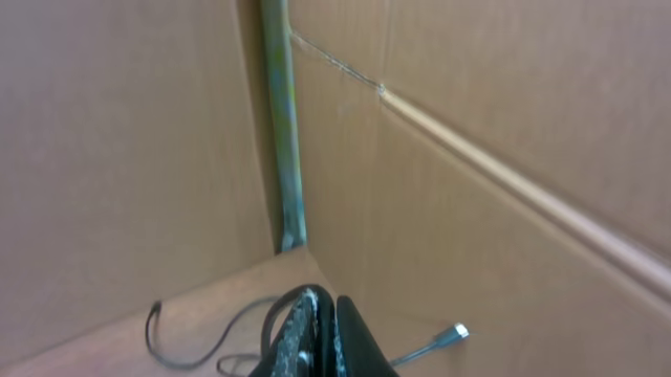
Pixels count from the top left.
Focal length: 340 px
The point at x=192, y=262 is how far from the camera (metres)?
The depth is 0.623 metres.
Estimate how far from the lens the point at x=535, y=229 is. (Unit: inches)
Its depth is about 8.6 inches.
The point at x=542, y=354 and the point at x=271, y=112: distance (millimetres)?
Best guess: 446 millimetres.
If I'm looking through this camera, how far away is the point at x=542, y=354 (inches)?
The depth is 9.6 inches.
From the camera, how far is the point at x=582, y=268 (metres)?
About 0.198 metres.
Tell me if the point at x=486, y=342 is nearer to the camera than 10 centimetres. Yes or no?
no
